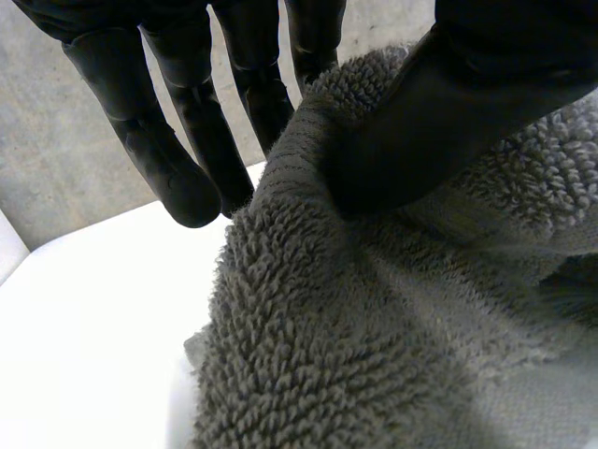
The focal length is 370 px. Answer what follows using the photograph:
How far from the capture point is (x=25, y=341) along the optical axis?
0.36 metres

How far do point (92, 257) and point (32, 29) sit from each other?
1.133ft

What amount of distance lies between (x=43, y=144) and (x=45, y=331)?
1.161ft

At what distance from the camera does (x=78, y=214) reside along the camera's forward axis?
629 mm

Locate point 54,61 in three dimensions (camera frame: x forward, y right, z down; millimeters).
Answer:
(548, -370, -251)

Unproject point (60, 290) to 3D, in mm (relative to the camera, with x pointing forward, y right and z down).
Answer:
(440, -290, 76)

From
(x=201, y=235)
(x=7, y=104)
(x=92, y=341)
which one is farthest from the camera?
(x=7, y=104)

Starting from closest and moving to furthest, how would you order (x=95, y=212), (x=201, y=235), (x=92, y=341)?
1. (x=92, y=341)
2. (x=201, y=235)
3. (x=95, y=212)

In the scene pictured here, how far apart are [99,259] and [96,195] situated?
18.5 centimetres

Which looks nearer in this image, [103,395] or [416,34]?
[103,395]

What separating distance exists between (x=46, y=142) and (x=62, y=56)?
134 millimetres

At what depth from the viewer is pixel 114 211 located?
2.117 ft

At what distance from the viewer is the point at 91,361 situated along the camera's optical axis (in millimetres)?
305

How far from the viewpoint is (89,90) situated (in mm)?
574

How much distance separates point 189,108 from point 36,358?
31.3 centimetres

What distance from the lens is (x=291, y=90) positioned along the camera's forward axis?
26.43 inches

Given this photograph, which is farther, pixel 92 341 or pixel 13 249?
pixel 13 249

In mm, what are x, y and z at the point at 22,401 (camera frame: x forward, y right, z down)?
(283, -216, 136)

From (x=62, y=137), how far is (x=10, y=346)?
1.181 ft

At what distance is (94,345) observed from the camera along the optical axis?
32.3 cm

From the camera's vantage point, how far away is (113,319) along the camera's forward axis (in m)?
0.35

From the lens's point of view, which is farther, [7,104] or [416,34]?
[416,34]

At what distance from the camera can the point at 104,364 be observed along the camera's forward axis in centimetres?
29.8
